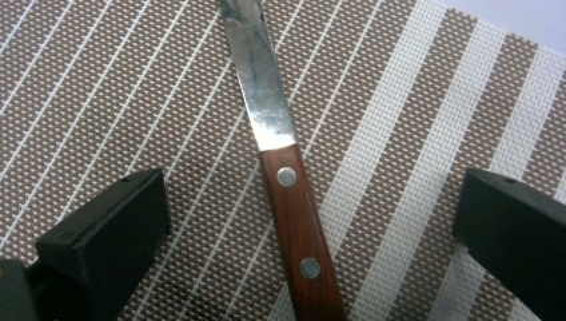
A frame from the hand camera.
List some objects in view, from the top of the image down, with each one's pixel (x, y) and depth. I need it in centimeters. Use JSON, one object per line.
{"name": "brown striped placemat", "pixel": [391, 100], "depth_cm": 10.0}
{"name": "knife with wooden handle", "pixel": [311, 278], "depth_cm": 8.2}

